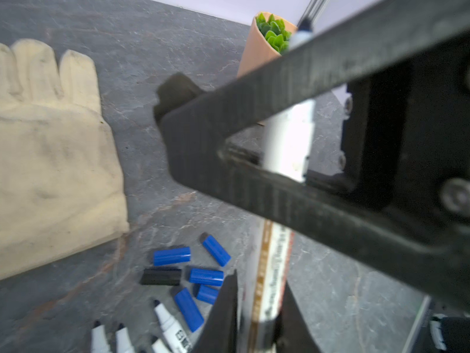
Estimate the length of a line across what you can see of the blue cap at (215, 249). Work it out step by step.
Physical size ≈ 3.4 cm
Edge pixels: (206, 238), (227, 263)
Apparent size = √((227 - 206)² + (263 - 238)²) = 33 px
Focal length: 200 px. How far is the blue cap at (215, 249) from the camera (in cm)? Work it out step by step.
Depth = focal length · physical size / apparent size = 200 · 3.4 / 33 = 20.6 cm
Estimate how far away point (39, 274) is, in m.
0.158
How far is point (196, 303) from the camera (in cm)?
19.6
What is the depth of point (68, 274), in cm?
16.6
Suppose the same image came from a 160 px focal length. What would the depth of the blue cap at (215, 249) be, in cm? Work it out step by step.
Depth = focal length · physical size / apparent size = 160 · 3.4 / 33 = 16.5 cm
